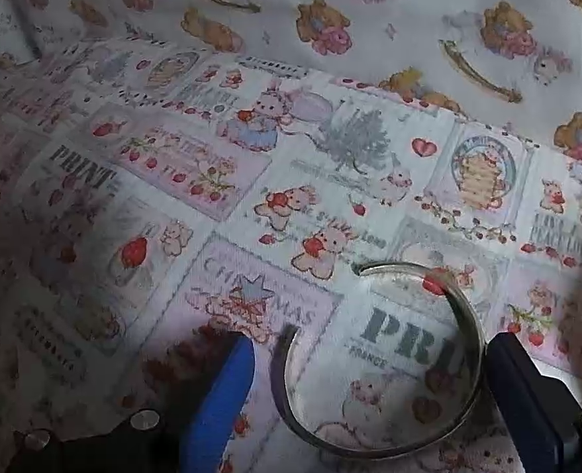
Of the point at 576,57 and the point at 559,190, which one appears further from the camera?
the point at 559,190

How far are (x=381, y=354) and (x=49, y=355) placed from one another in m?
0.12

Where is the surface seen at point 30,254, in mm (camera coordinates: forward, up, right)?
(154, -8, -118)

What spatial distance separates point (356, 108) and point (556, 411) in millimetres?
146

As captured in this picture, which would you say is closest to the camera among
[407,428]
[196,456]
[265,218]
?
[196,456]

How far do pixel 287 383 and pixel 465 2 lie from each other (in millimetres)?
148

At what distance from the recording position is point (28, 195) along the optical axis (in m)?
0.17

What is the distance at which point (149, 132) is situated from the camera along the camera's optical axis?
181 millimetres

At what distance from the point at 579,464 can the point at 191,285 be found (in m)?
0.13

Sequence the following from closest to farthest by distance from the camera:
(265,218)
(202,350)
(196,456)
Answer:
1. (196,456)
2. (202,350)
3. (265,218)

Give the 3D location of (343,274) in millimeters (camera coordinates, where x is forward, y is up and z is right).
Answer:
(135, -13, 18)

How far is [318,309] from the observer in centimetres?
13.0

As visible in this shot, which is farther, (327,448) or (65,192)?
(65,192)

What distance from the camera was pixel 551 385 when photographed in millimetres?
75

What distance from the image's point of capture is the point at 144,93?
20.2 cm

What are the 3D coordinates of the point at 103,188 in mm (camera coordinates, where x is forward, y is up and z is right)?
(166, 20, -84)

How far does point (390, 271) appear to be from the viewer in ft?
0.44

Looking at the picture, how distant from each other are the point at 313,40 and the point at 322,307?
0.13 metres

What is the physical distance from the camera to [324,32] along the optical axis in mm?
172

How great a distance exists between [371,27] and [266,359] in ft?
0.46

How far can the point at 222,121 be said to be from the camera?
17.9cm

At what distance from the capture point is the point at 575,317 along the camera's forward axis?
0.11 meters
